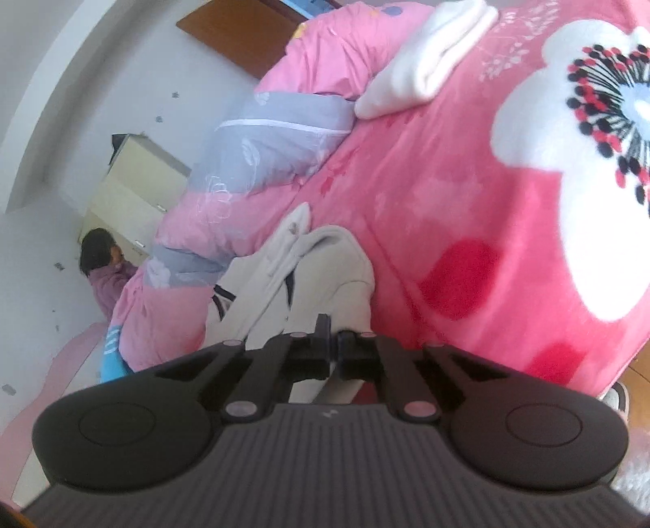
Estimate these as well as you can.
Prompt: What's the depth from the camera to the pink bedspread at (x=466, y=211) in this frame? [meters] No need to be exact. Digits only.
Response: 0.18

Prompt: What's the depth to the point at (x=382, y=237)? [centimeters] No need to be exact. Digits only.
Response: 25

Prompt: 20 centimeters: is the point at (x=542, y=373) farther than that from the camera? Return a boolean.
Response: False

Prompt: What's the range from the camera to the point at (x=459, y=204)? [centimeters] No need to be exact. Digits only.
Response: 19

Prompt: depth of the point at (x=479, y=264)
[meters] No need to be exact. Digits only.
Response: 0.15

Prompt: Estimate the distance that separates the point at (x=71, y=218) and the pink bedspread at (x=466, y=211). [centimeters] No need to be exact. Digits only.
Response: 339

